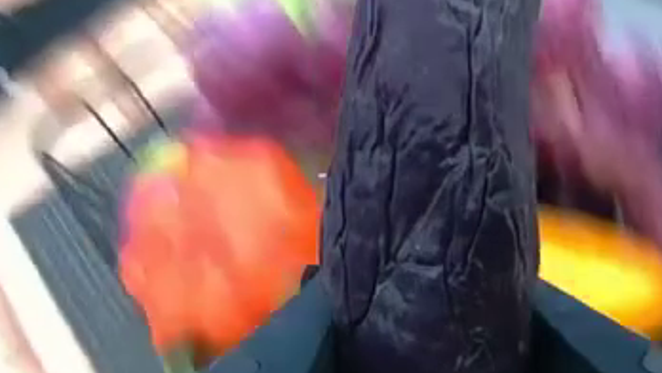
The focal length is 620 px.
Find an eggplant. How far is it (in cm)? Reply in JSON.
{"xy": [444, 143], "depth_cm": 7.7}
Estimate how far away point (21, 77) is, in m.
0.538
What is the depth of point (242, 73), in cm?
24.3
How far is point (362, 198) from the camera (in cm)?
8.0
